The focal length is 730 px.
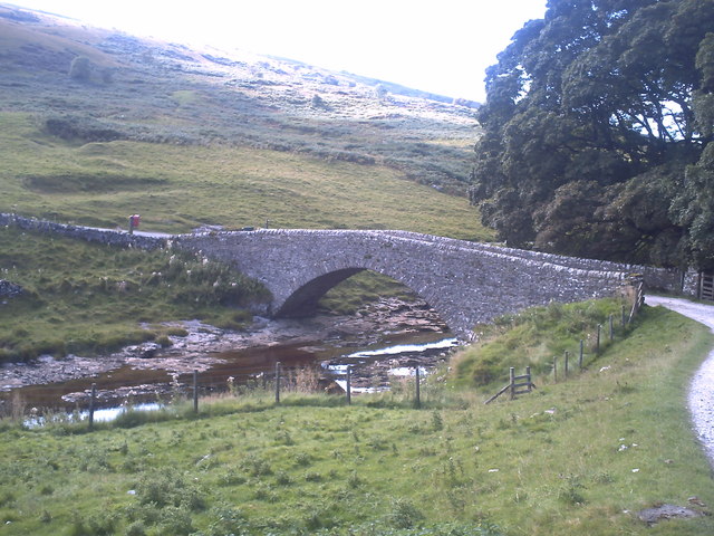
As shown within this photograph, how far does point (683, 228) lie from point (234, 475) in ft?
63.6

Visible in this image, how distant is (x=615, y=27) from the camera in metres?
30.0

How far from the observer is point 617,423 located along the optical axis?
36.3 feet

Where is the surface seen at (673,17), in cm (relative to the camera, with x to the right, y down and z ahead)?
(1124, -890, 2580)

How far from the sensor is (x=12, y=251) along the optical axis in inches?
1289

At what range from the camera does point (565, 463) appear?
9.68 meters

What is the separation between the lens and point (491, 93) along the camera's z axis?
114 feet

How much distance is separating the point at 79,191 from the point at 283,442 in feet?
122

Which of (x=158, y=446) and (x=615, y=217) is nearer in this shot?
(x=158, y=446)

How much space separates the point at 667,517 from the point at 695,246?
56.4 feet

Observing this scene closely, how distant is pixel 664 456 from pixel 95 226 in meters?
36.2

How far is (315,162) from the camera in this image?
6531cm

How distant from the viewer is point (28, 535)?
930 cm

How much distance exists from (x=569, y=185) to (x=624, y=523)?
2213 centimetres

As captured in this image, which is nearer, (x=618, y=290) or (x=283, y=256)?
(x=618, y=290)

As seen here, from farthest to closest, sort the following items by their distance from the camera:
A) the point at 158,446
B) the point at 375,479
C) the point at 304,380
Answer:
1. the point at 304,380
2. the point at 158,446
3. the point at 375,479

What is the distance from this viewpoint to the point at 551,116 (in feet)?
96.7

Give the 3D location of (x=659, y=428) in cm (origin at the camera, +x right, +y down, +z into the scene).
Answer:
(434, 229, 1040)

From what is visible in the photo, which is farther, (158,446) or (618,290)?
(618,290)

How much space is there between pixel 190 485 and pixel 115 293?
78.0 feet

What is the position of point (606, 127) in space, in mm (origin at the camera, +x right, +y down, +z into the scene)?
(10326, -5798, 30047)

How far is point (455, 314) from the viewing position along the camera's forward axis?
26953 mm

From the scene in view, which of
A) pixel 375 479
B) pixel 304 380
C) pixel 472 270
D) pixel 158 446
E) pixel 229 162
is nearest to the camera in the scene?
pixel 375 479
